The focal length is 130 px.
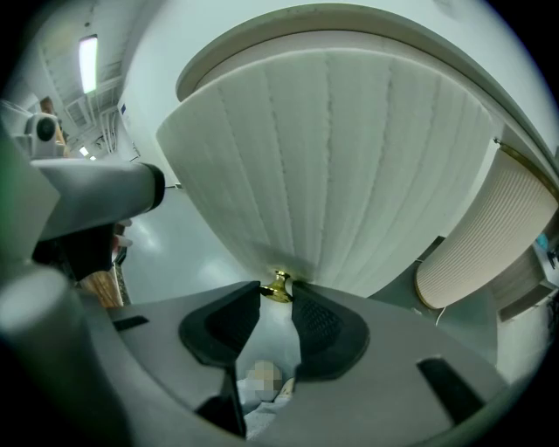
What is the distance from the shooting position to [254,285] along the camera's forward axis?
10.0 cm

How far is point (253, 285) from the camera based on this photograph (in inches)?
3.89
